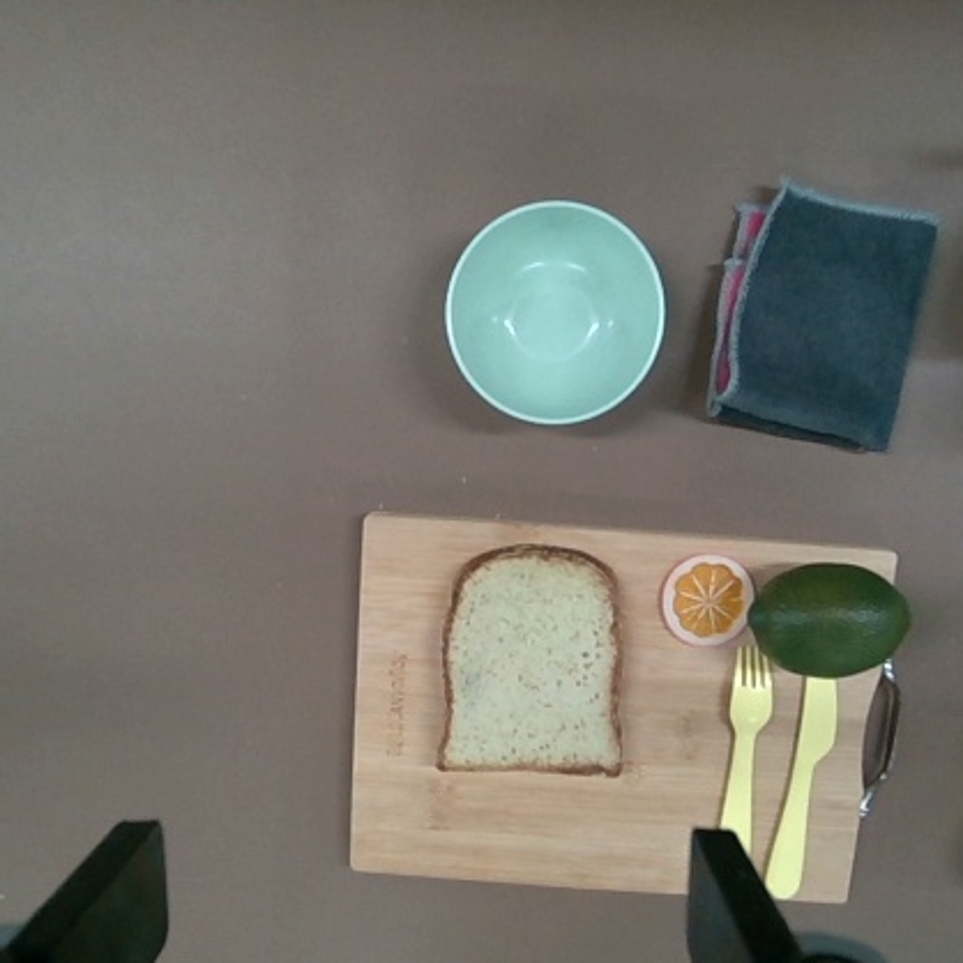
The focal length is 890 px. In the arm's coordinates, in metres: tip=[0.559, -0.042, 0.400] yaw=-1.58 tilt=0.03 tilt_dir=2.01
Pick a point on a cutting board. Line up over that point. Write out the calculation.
Cutting board: at (501, 825)
Spot straight below the gripper: (490, 537)
Offset right in the picture: about 0.005 m
Offset up in the picture: about -0.192 m
Picture right, in the arm's axes = (cos(yaw), sin(yaw)) = (cos(-1.58), sin(-1.58)) = (-0.009, -1.000)
Picture up, in the arm's axes = (-sin(yaw), cos(yaw)) = (1.000, -0.009)
Move = offset right * picture right + offset up * picture up = 0.005 * (-0.009, -1.000) + (-0.192) * (1.000, -0.009) = (-0.192, -0.003) m
Goal = tip + move = (0.559, -0.042) + (-0.192, -0.003) = (0.367, -0.045) m
Length of the move = sqrt((-0.192)^2 + (-0.003)^2) = 0.192 m
Lined up to begin with (within 0.02 m)? 0.192 >= 0.02, so no
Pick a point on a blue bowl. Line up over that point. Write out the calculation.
Blue bowl: at (558, 312)
Spot straight below the gripper: (490, 537)
Offset right in the picture: about 0.043 m
Offset up in the picture: about 0.137 m
Picture right, in the arm's axes = (cos(yaw), sin(yaw)) = (cos(-1.58), sin(-1.58)) = (-0.009, -1.000)
Picture up, in the arm's axes = (-sin(yaw), cos(yaw)) = (1.000, -0.009)
Move = offset right * picture right + offset up * picture up = 0.043 * (-0.009, -1.000) + 0.137 * (1.000, -0.009) = (0.137, -0.044) m
Goal = tip + move = (0.559, -0.042) + (0.137, -0.044) = (0.696, -0.086) m
Length of the move = sqrt(0.137^2 + (-0.044)^2) = 0.144 m
Lined up to begin with (within 0.02 m)? 0.144 >= 0.02, so no
